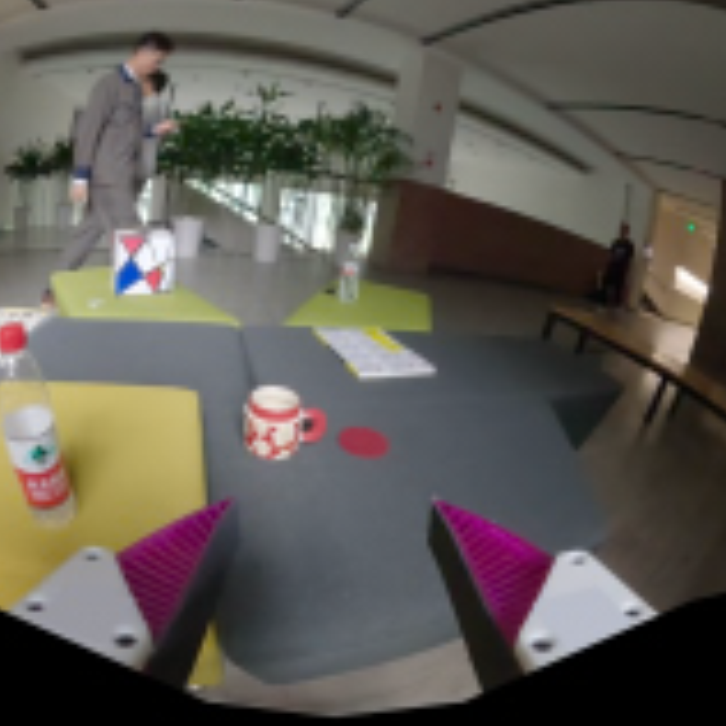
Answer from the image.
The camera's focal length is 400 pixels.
(1) For this photo, is the point at (507, 126) or the capped bottle at (34, 448) closer to the camera? It may not be in the frame, in which case answer "skip".
Solution: the capped bottle at (34, 448)
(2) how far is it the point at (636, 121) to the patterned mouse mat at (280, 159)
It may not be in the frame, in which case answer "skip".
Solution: skip
(3) Camera-wise, the point at (190, 140) or the white mug, which is closer? It may not be in the frame, in which case answer "skip".
Solution: the white mug
